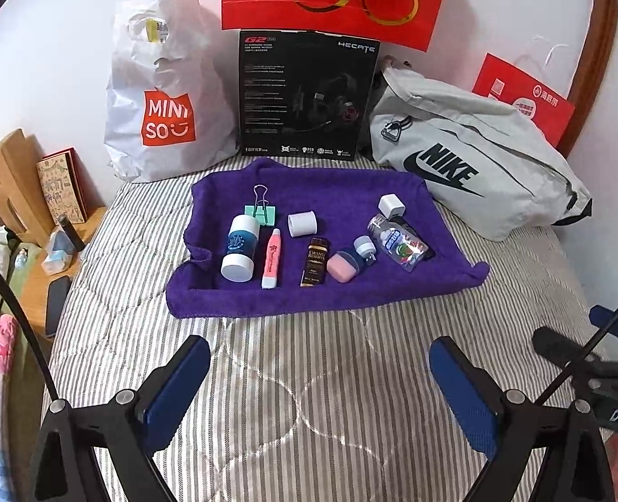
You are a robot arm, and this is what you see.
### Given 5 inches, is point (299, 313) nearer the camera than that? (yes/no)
no

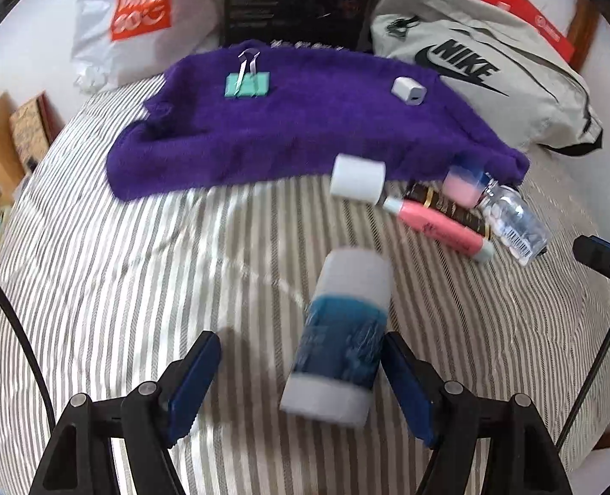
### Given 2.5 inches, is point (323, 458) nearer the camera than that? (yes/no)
no

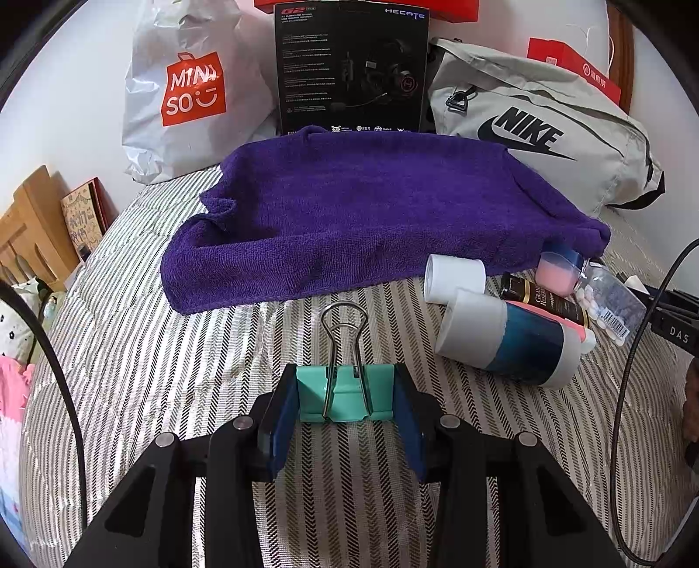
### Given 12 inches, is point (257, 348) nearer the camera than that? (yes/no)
yes

